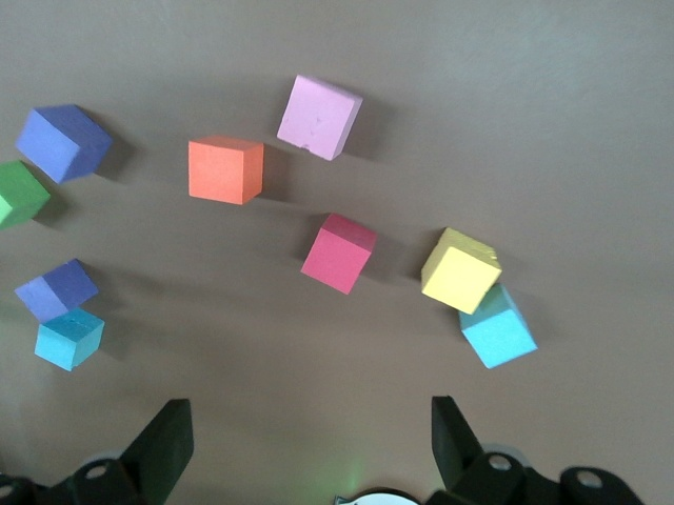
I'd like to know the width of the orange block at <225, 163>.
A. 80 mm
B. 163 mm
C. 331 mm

A

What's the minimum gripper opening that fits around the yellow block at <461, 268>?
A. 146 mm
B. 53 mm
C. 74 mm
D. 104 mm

C

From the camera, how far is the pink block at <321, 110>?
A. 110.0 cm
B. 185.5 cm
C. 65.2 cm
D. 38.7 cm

D

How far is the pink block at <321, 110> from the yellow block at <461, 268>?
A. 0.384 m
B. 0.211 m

B

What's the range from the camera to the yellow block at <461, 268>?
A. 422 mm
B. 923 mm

A

